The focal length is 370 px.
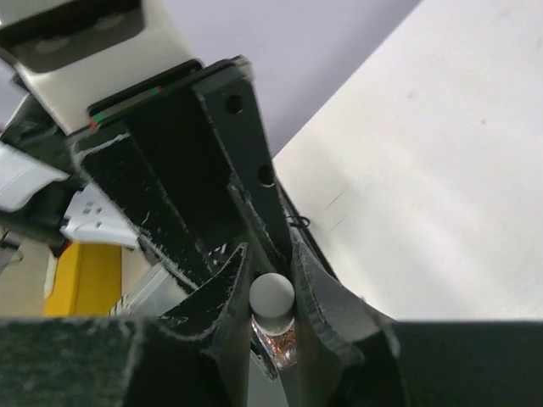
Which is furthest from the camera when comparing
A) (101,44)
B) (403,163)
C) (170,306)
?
(170,306)

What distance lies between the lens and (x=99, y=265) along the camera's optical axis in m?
2.703

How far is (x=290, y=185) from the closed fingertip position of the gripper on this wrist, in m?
0.518

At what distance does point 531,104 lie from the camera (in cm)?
41.9

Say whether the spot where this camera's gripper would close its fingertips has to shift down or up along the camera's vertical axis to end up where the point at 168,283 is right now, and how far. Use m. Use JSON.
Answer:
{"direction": "down", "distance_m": 0.159}

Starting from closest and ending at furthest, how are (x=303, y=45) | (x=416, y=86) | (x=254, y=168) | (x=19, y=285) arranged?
(x=254, y=168) < (x=416, y=86) < (x=303, y=45) < (x=19, y=285)

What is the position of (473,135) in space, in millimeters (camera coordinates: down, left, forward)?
(-86, -254, 454)

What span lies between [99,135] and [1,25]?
4.3cm

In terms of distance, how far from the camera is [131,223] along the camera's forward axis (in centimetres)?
14.3

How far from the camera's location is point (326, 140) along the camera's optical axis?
652 mm

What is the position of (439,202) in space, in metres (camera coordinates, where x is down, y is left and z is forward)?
(-0.002, -0.206, 0.446)

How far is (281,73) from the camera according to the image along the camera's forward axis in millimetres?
684

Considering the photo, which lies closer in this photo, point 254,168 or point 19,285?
point 254,168

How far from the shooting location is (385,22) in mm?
683

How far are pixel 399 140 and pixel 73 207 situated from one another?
44.5 centimetres

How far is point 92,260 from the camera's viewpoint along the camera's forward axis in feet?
8.831

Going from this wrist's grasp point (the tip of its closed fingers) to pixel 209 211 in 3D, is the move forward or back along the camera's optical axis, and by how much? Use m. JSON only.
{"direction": "forward", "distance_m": 0.029}

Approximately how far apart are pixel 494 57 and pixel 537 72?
68mm

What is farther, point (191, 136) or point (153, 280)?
point (153, 280)

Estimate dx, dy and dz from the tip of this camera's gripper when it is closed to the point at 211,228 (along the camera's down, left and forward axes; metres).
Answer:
(-0.006, 0.031, 0.035)

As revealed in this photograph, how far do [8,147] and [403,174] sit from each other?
443 millimetres

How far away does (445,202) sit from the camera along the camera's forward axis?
440 mm

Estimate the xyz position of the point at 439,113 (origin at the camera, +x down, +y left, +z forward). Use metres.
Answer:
(-0.126, -0.234, 0.504)

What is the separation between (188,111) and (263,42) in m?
0.556

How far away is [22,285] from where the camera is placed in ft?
8.450

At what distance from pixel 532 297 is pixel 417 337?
0.389 metres

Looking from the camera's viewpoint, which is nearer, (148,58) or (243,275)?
(243,275)
